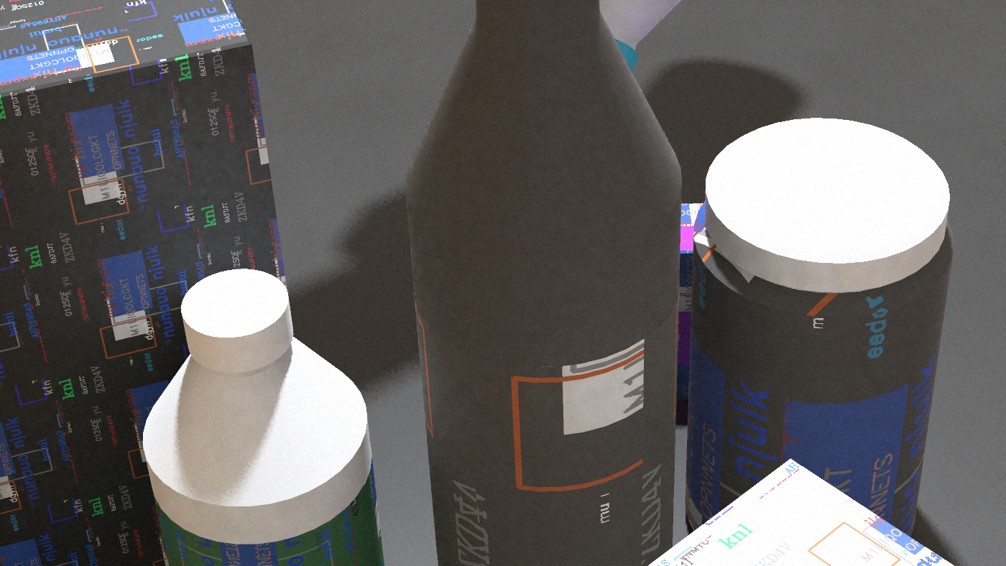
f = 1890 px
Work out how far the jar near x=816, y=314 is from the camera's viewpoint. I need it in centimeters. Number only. 56.2
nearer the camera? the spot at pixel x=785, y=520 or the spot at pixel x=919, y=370 spot at pixel x=785, y=520
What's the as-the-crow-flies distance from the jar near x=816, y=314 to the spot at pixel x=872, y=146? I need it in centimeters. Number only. 6.5
